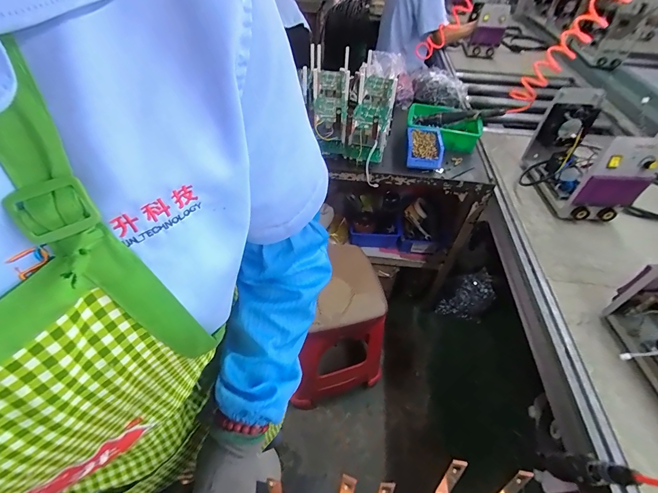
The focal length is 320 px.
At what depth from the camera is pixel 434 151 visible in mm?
992

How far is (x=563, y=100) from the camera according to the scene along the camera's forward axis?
1.00 meters

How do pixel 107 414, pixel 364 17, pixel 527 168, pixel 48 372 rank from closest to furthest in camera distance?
pixel 48 372 → pixel 107 414 → pixel 527 168 → pixel 364 17

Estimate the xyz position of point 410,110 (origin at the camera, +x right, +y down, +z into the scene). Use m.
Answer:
(0.304, -0.508, 1.200)

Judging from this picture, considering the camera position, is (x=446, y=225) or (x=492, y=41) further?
(x=492, y=41)

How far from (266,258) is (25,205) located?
195mm

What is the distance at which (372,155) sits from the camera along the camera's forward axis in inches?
39.10

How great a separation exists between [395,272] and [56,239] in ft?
4.19

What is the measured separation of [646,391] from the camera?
579 mm

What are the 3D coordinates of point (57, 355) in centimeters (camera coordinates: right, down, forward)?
(-12.8, 5.2, 15.2)

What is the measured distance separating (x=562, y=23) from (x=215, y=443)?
289.5 cm

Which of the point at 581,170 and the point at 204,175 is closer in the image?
the point at 204,175

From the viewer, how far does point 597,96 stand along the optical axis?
0.91 meters

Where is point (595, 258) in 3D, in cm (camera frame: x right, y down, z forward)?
(66.8, 2.9, 80.5)

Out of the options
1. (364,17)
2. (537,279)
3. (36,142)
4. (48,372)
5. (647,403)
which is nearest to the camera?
(36,142)

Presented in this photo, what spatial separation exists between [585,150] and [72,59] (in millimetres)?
1362

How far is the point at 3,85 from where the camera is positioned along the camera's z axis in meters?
0.10

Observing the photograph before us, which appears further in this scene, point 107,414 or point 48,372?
point 107,414

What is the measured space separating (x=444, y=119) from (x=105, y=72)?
4.121 ft

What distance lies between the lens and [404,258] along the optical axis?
1.26 m

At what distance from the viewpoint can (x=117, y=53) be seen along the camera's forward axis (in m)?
0.14

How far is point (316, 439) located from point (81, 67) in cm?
126.5

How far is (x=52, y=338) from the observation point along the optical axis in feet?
0.48
